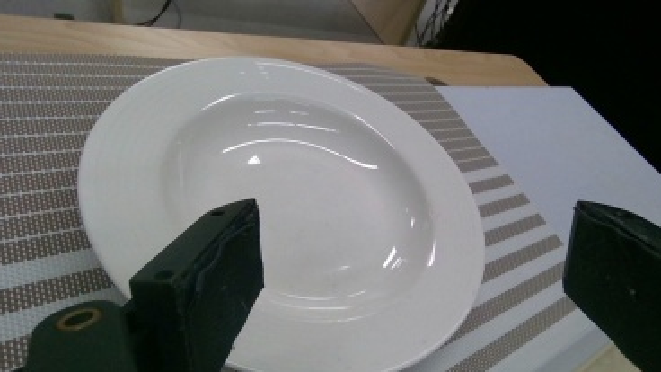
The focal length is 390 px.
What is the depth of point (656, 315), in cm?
7.1
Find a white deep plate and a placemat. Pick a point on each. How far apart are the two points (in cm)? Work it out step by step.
White deep plate: pixel (232, 130), depth ~ 23.7 cm
Placemat: pixel (54, 90), depth ~ 22.8 cm
Gap in the image plane ~ 10.4 cm
Depth gap = 23.7 - 22.8 = 0.9 cm
Straight-line distance = sqrt(gap in the image plane**2 + depth gap**2) = sqrt(10.4**2 + 0.9**2) = 10.4 cm
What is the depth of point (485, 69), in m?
0.541
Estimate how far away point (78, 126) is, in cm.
21.8
